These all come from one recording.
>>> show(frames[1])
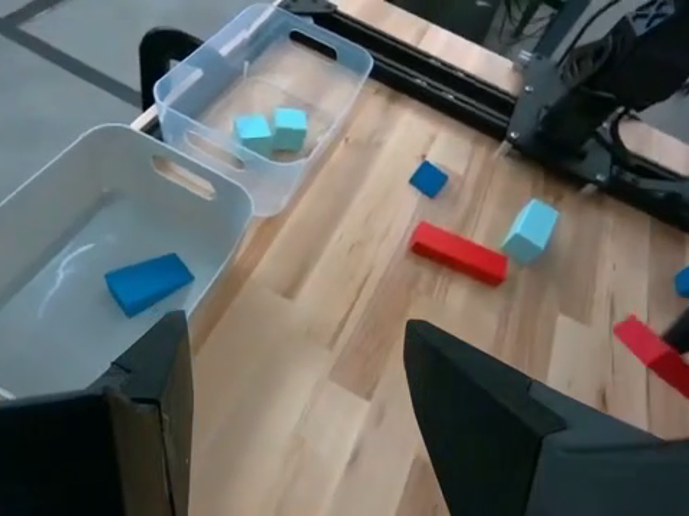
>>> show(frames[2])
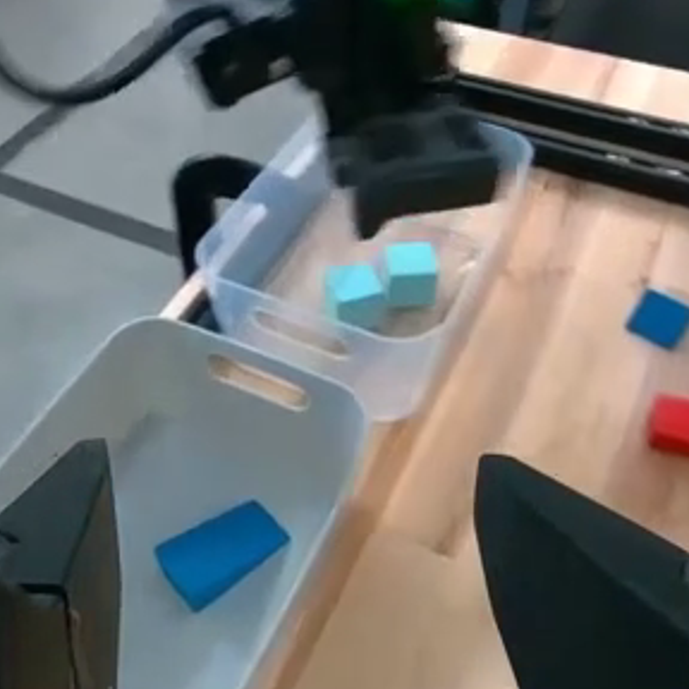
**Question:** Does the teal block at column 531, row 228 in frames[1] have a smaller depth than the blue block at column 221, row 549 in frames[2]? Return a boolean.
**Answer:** False

